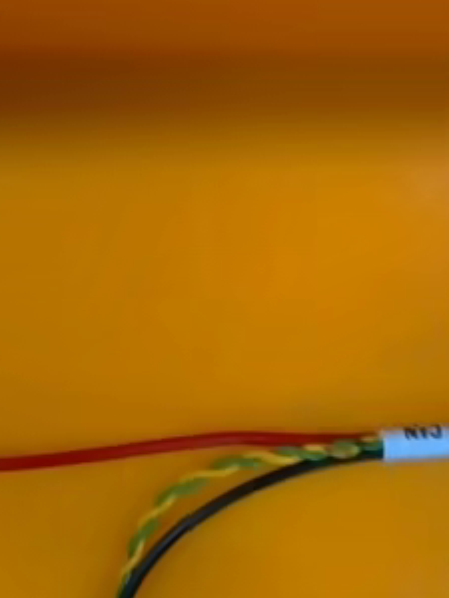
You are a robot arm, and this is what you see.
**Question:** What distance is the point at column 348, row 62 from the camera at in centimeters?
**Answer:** Approx. 10.2 cm

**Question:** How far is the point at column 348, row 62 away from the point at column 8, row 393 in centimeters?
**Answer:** Approx. 6.1 cm

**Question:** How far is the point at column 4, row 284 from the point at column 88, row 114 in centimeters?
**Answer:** Approx. 2.4 cm

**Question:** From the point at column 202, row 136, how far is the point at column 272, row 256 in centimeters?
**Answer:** Approx. 1.7 cm

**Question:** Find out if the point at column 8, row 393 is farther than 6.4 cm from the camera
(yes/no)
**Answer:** Yes

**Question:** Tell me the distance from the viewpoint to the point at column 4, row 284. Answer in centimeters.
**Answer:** Approx. 10.4 cm

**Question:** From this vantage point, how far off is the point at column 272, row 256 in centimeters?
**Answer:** Approx. 10.6 cm

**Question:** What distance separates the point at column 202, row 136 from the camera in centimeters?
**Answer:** Approx. 10.3 cm

